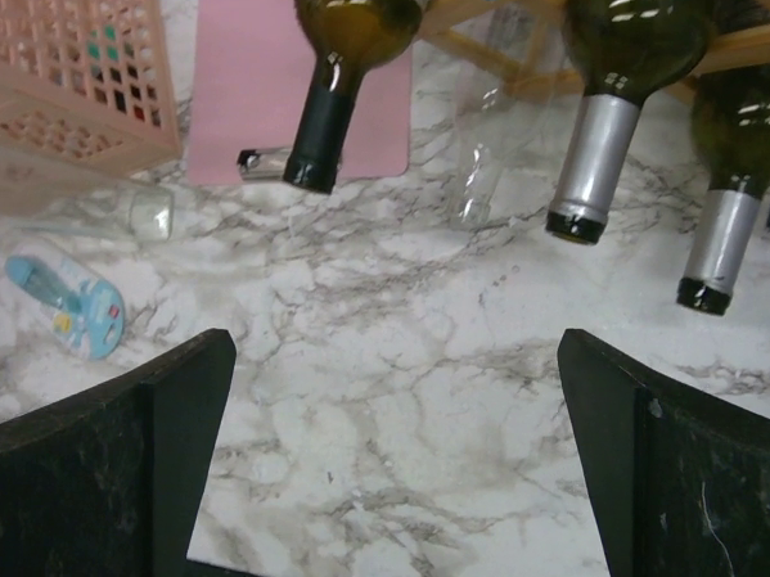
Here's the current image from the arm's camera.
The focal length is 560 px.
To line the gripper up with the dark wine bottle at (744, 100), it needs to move 18 centimeters to the right.
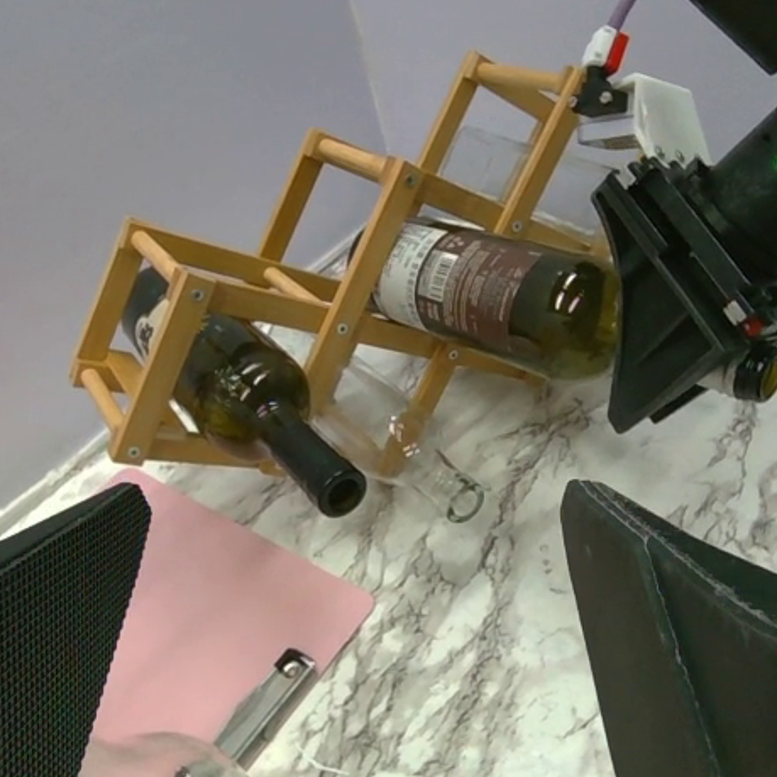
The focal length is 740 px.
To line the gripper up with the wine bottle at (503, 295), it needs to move 7 centimeters to the right.
